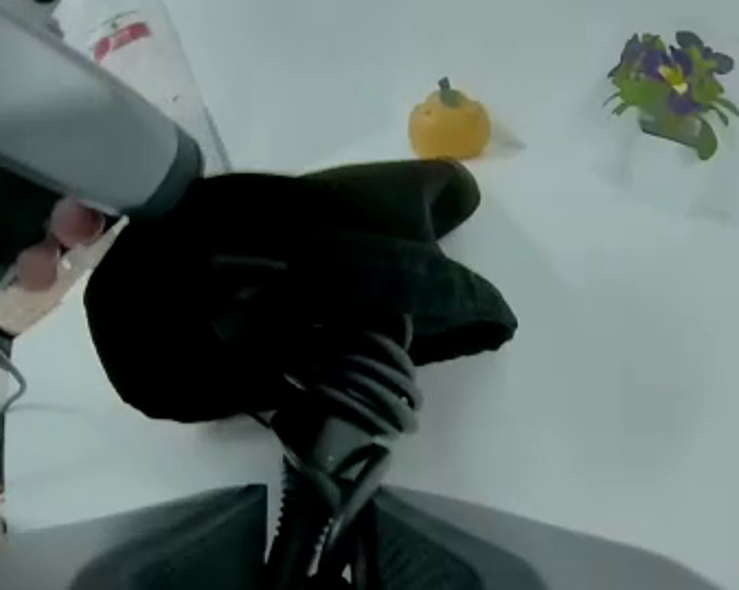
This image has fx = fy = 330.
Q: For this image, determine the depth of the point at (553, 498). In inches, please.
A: Approximately 4.6 inches.
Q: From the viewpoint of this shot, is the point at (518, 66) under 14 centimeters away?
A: nope
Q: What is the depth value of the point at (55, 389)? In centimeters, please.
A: The point at (55, 389) sits about 17.5 centimeters away.
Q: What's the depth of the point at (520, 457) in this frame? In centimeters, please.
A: About 13.4 centimeters.
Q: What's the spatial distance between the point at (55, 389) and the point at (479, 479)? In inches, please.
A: Just about 11.4 inches.
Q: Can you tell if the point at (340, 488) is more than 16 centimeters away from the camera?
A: nope
